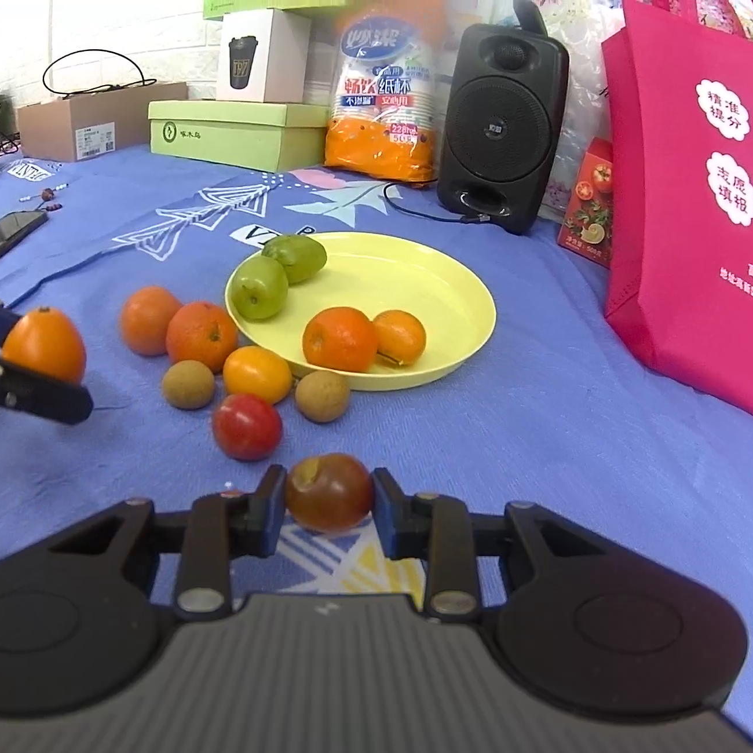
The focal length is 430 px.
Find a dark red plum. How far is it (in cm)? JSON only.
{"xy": [329, 493], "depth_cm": 12.3}
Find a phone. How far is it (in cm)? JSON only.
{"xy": [0, 238], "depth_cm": 34.8}
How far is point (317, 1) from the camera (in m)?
0.40
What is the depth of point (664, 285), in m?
0.24
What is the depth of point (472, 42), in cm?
33.7
